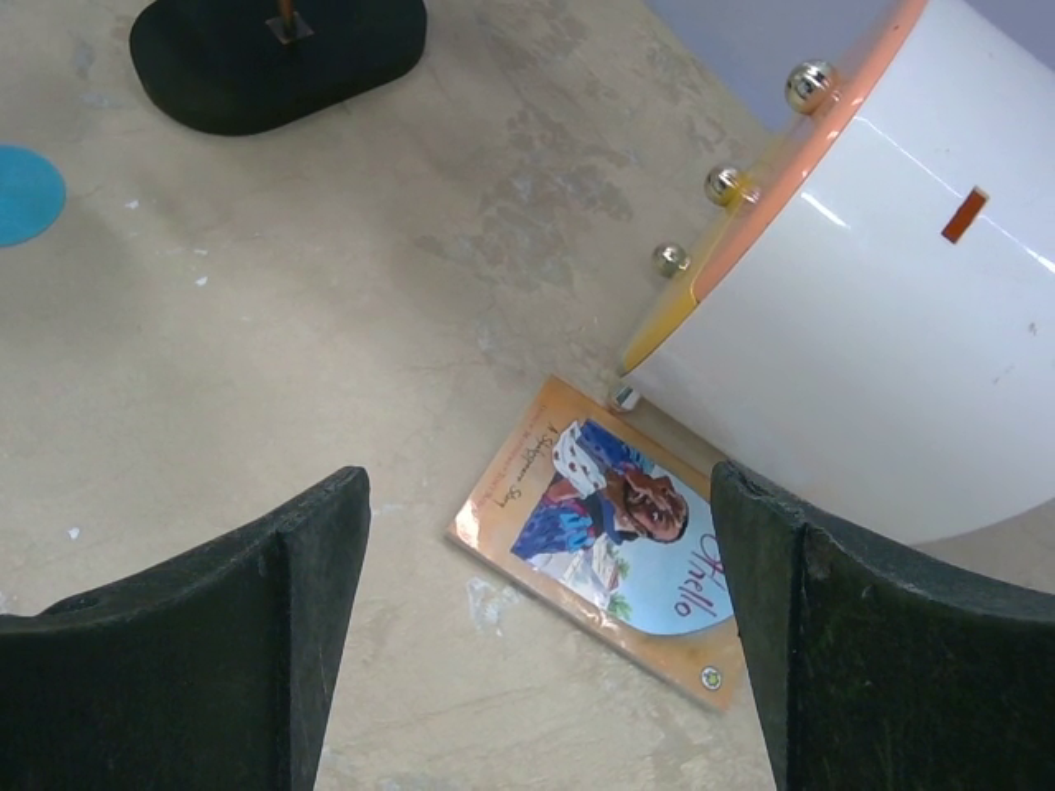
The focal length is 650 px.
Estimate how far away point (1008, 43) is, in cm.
27.2
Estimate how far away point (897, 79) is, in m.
0.239
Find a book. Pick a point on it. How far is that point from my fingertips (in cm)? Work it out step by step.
Where the fingertips would meet: pixel (533, 473), depth ≈ 15.0 cm
Book: pixel (584, 511), depth ≈ 40.9 cm
Ahead = object depth - fingertip depth = 40.9 - 15.0 = 25.9 cm
Right of the fingertips ≈ 3.0 cm
Down from the fingertips ≈ 5.2 cm
Total distance = sqrt(ahead^2 + right^2 + down^2) = sqrt(25.9^2 + 3.0^2 + 5.2^2) = 26.6 cm
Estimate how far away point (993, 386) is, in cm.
25.0
